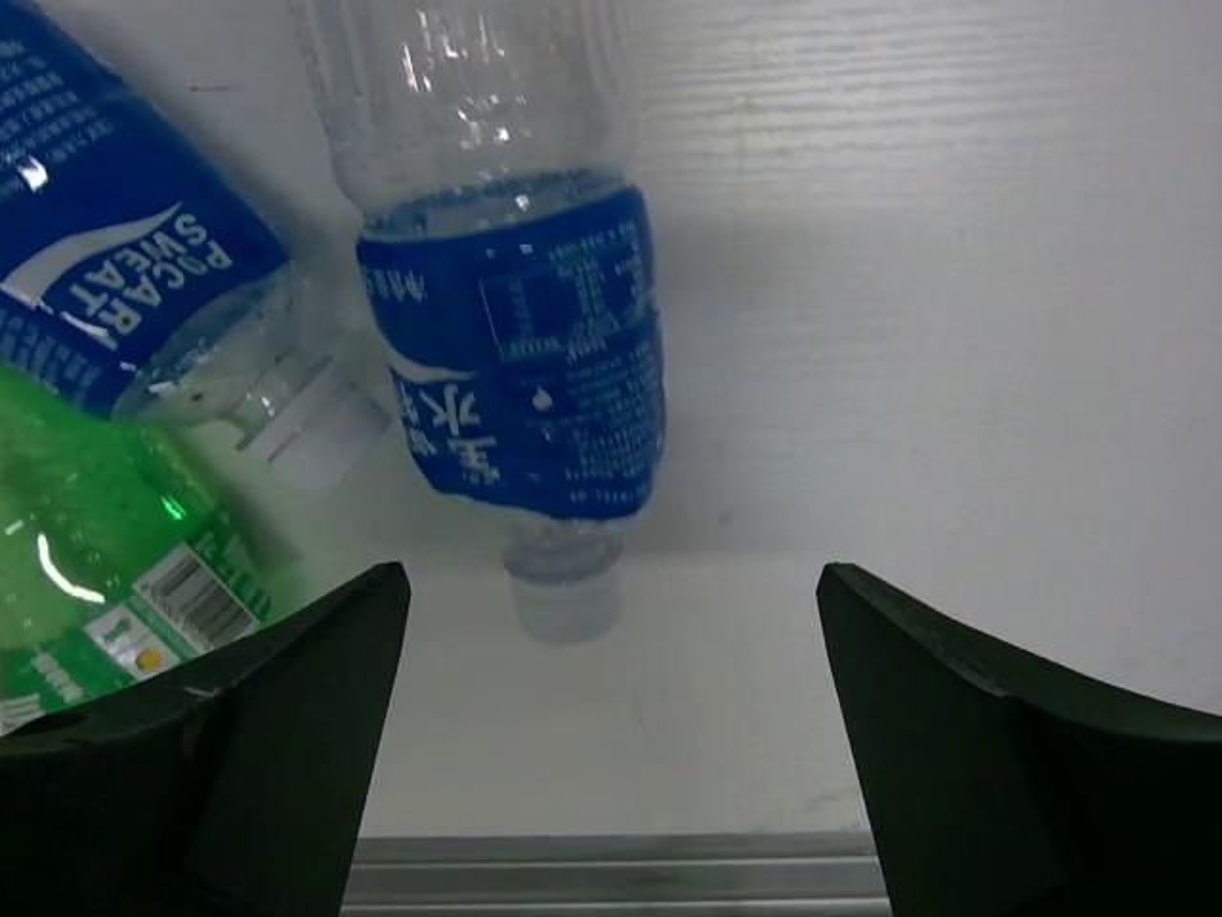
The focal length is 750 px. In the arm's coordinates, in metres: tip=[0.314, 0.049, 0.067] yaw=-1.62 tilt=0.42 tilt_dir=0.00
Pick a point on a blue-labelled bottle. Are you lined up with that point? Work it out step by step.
Blue-labelled bottle: pixel (526, 344)
Where the gripper would land: (613, 518)
Error right in the picture ≈ -0.016 m
Error up in the picture ≈ 0.042 m
Picture right, in the arm's axes = (cos(yaw), sin(yaw)) = (cos(-1.62), sin(-1.62)) = (-0.049, -0.999)
Picture up, in the arm's axes = (-sin(yaw), cos(yaw)) = (0.999, -0.049)
Move = error right · picture right + error up · picture up = -0.016 · (-0.049, -0.999) + 0.042 · (0.999, -0.049) = (0.043, 0.014) m
Target = tip + move = (0.314, 0.049) + (0.043, 0.014) = (0.357, 0.063) m
Distance to move = √(0.043² + 0.014²) = 0.045 m
Lined up (within 0.02 m)? 0.045 ≥ 0.02, so no
